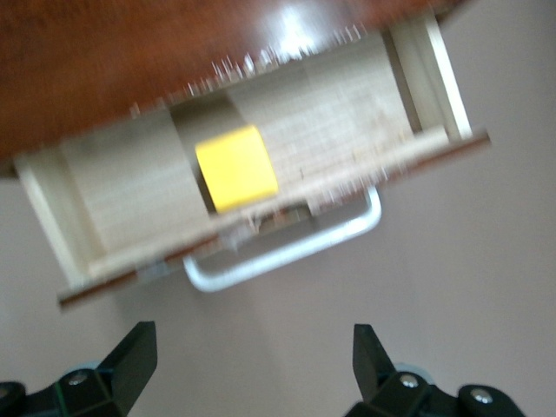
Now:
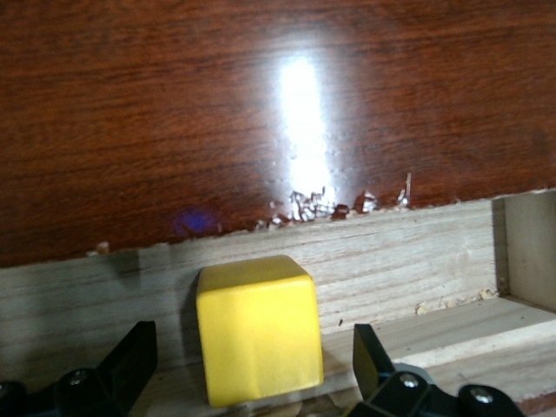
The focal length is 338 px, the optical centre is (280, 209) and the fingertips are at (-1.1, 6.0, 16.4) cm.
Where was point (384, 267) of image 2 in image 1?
[323, 133]
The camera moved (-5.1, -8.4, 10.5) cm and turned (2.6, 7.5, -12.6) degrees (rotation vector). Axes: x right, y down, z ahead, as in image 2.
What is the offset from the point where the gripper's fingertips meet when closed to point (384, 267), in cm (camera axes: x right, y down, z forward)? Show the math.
Same point in image 1: (323, 133)
Lens distortion: small
With the camera's turn undone = (323, 133) rotated by (-2.6, -7.5, 12.6) degrees = (292, 156)
Parallax in y = 156 - 267 = -111 px
Pixels from centre = 156 - 209 = -53 px
Depth = (focal length · move down - pixels from centre · move ahead) / parallax = (338 · (-8.4) - (-53) · 10.5) / (-111) = (-2839.2 - (-556.5)) / (-111) = -2282.7 / (-111) = 20.6 cm
Right of the camera = (x - centre x) · depth / focal length = (384 - 280) · 20.6 / 338 = 6.3 cm
Down from the camera = (y - centre y) · depth / focal length = (267 - 209) · 20.6 / 338 = 3.5 cm
From the fingertips = (right, down, depth) - fingertips = (6.3, 3.5, 20.6) - (-1.1, 6.0, 16.4) = (7.4, -2.5, 4.2) cm
Would the fingertips close on that exact spot? no
